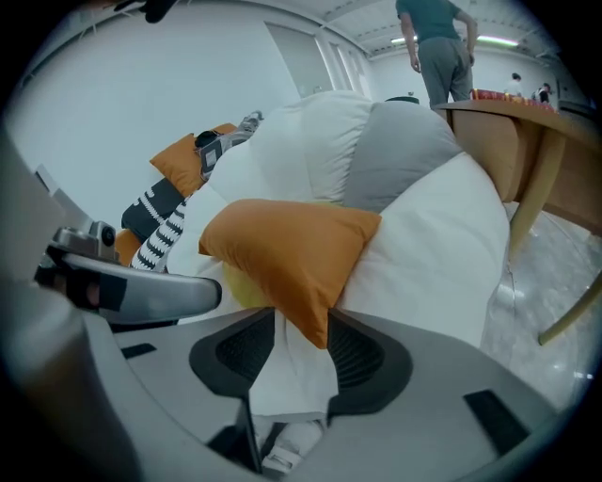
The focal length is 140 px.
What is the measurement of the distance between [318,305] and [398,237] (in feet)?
0.432

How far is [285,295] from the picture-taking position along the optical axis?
140 millimetres

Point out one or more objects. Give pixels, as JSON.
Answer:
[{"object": "person", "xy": [437, 47]}]

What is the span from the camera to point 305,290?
12.9 cm

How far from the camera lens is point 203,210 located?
0.444 m

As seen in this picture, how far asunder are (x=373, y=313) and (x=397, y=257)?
0.229 ft

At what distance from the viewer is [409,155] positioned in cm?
21.6

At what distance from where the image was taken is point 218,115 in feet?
3.049

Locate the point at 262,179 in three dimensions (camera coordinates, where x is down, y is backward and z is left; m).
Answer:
(-0.209, -0.475, 0.135)

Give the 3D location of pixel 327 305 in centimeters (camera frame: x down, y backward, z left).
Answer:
(6.5, -12.8, -2.6)

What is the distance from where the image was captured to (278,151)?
1.432 ft

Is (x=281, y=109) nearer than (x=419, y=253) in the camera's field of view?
No

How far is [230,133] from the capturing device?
588 millimetres

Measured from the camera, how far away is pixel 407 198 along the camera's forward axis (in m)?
0.201

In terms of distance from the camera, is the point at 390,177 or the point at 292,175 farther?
the point at 292,175

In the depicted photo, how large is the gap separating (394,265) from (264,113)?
180.8 centimetres

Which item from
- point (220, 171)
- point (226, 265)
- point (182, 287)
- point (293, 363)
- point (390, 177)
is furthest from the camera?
point (220, 171)

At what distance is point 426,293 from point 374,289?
0.179 ft
